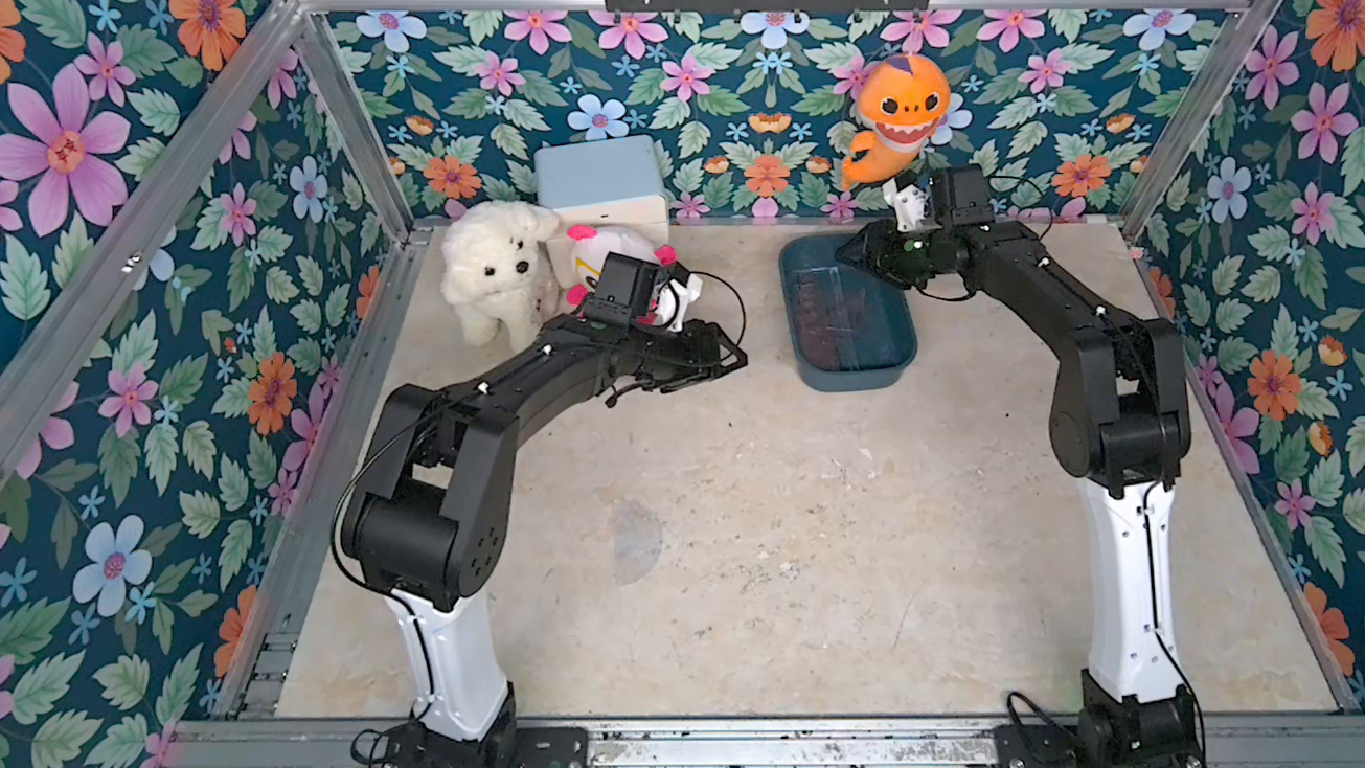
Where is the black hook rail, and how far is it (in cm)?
(801, 0), 93.9 cm
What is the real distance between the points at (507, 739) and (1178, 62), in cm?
114.3
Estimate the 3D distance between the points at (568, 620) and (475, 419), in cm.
43.4
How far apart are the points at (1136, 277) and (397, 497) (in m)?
1.092
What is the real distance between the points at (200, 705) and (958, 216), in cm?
98.2
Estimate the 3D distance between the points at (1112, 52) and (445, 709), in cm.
108.4
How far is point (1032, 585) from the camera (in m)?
0.869
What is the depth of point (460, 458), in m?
0.511
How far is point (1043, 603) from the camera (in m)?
0.863
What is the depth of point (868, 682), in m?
0.810
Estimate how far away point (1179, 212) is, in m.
1.150
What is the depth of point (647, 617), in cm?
85.8
